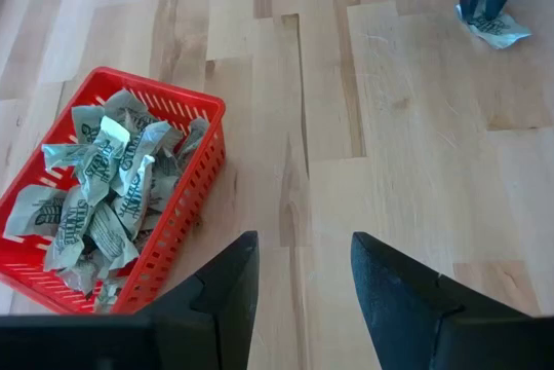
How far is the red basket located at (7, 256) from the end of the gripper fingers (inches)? roughly 8.3in
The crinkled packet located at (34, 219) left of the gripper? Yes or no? Yes
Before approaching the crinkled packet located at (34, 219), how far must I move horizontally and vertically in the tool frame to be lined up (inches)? It's 6.5in to the left and 1.4in down.
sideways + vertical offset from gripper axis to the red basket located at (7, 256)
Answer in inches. The gripper should go 7.2in to the left and 2.3in down.
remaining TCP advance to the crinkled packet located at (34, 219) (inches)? 3.7in ahead.
